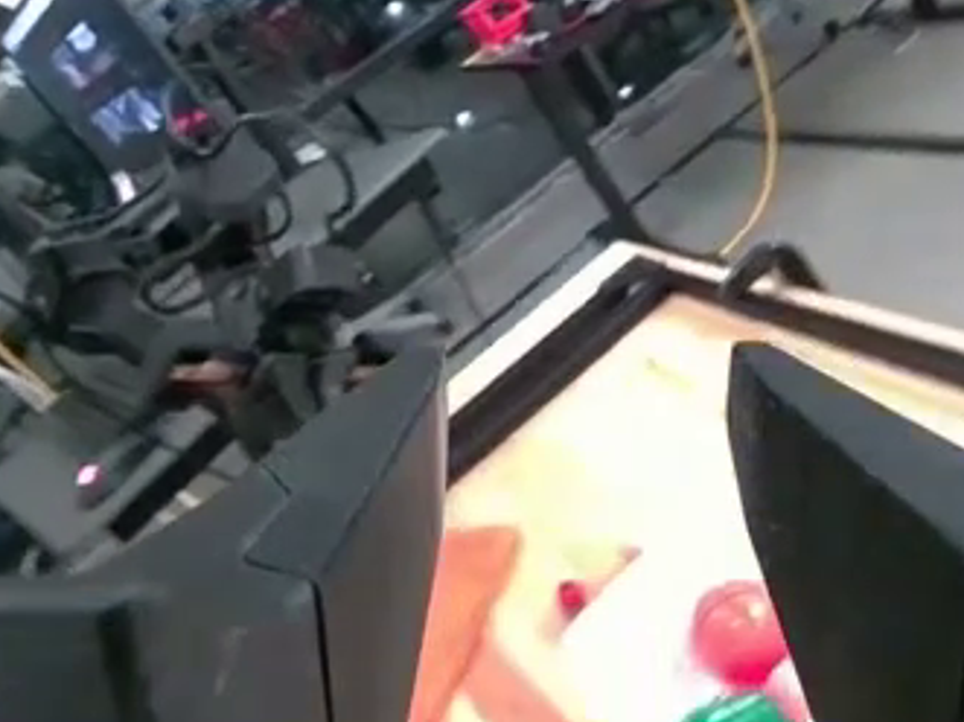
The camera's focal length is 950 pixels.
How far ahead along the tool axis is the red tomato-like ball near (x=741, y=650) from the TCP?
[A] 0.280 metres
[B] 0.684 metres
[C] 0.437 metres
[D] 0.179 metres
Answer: A
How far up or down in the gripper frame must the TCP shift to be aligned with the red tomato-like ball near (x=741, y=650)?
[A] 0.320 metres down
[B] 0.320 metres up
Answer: A
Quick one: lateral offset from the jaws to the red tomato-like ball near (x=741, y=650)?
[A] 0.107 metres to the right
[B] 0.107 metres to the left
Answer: A
